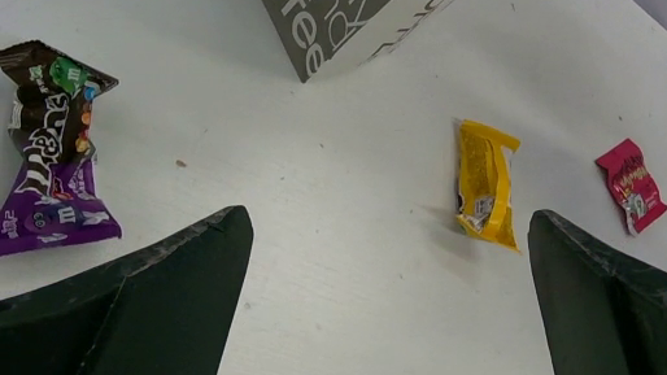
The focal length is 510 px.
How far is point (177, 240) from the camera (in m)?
0.113
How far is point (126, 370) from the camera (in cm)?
8.6
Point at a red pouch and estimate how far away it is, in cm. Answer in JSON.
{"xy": [632, 186], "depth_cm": 61.4}
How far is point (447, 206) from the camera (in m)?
0.459
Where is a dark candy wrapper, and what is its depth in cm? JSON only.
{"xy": [53, 208], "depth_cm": 27.0}
